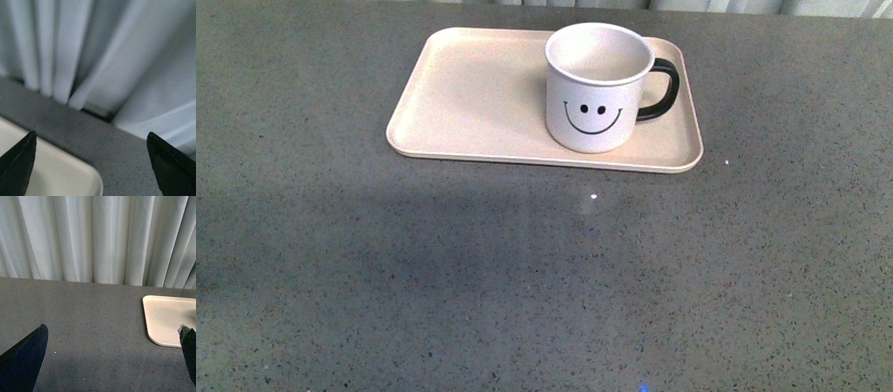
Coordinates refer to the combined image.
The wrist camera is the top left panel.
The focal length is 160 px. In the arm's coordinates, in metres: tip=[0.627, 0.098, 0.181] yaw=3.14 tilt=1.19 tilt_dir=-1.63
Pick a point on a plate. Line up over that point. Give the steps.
Plate: pixel (70, 176)
Going straight down, the gripper lands at: (62, 190)
Gap right in the picture: about 0.011 m
Gap up in the picture: about 0.021 m
Picture right, in the arm's axes = (cos(yaw), sin(yaw)) = (cos(3.14), sin(3.14)) = (-1.000, 0.002)
Picture up, in the arm's axes = (-sin(yaw), cos(yaw)) = (-0.002, -1.000)
Move = gap right * picture right + gap up * picture up = 0.011 * (-1.000, 0.002) + 0.021 * (-0.002, -1.000) = (-0.011, -0.021) m
New position = tip + move = (0.627, 0.098) + (-0.011, -0.021) = (0.616, 0.077) m
Distance to move = sqrt((-0.011)^2 + (-0.021)^2) = 0.024 m
Lined up already (within 0.02 m)? 0.024 >= 0.02, so no
